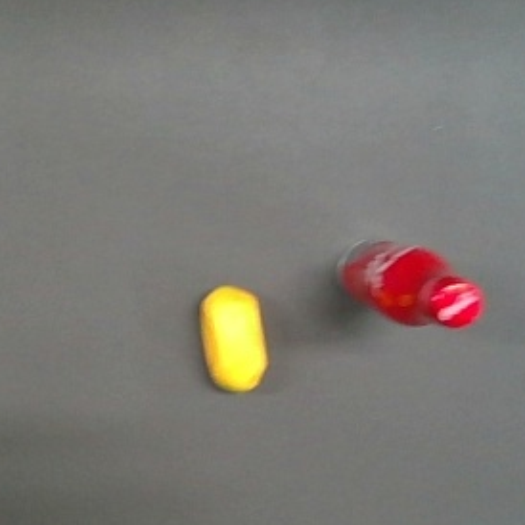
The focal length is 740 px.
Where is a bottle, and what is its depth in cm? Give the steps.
Position in the image: (407, 282)
Opposite edges: (392, 319), (431, 251)
Size in the image = sqrt((431 - 392)^2 + (319 - 251)^2) = 78 px
Real size: about 4.9 cm
Distance = focal length * real size / size in the image = 740 * 4.9 / 78 = 46.5 cm
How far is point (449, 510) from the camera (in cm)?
61.8
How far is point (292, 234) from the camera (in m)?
0.579
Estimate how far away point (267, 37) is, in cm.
55.4
